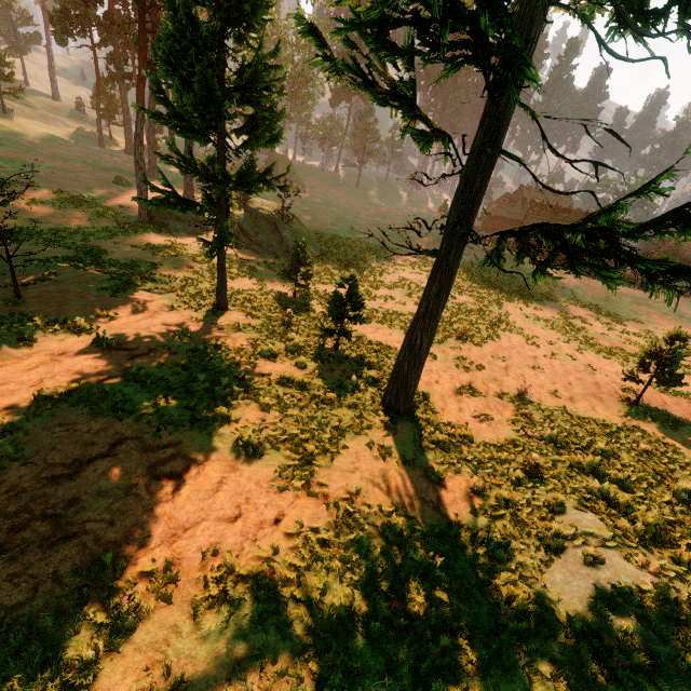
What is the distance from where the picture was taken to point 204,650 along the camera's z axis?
15.5 feet

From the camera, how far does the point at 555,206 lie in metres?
49.5

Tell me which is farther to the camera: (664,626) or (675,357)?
(675,357)

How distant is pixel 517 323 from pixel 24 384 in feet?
82.0

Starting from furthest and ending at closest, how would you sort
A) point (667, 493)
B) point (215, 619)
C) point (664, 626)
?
1. point (667, 493)
2. point (664, 626)
3. point (215, 619)

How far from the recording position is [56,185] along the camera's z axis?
3011 centimetres

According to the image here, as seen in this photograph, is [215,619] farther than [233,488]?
No

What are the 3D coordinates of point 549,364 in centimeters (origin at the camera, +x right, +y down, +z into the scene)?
(1060, 98, 1800)

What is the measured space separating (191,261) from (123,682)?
20855mm

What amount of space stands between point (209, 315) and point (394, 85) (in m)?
10.9

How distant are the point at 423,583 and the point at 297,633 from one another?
8.09 feet

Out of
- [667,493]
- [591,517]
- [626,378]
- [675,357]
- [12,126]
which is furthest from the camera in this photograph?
[12,126]

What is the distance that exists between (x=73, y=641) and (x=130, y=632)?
64cm

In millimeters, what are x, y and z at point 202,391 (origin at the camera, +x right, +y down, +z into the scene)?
(-4066, 1304, 9820)

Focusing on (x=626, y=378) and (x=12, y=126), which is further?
(x=12, y=126)

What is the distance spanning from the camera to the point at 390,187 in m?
76.1

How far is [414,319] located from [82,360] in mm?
9887

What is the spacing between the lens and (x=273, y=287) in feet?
73.6

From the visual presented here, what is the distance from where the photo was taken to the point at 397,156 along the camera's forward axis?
7338 cm

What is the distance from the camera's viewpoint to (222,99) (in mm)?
11195

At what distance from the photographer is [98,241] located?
22594 mm

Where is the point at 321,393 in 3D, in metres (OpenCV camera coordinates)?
(-0.80, 1.58, 11.37)

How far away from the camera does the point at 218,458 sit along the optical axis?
7883 millimetres
